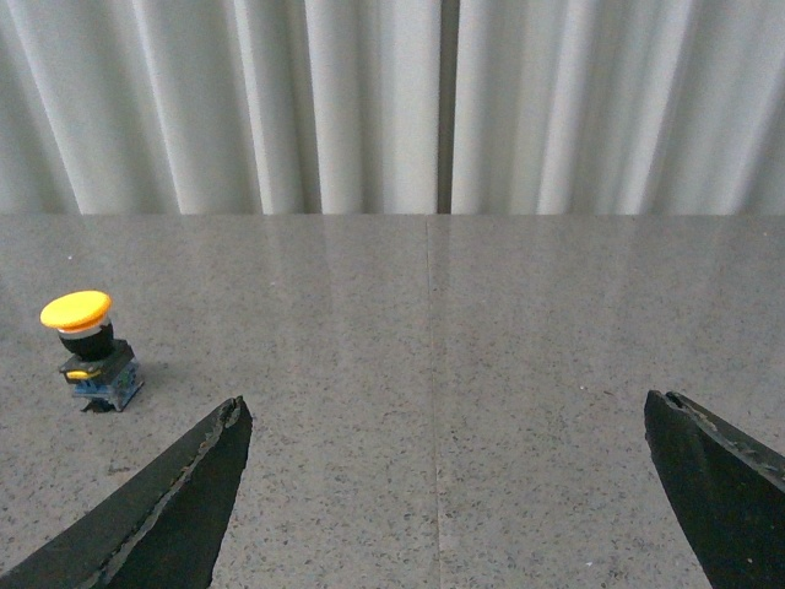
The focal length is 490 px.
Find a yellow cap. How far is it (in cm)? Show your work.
Location: (75, 312)
Opposite edges: (42, 311), (107, 311)
Apparent size = 107 - 42 = 65 px
Physical size ≈ 3.8 cm
Distance from the camera = focal length · physical size / apparent size = 490 · 3.8 / 65 = 28.6 cm
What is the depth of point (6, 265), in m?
0.526
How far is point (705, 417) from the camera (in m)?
0.087
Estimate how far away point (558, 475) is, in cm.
28.5
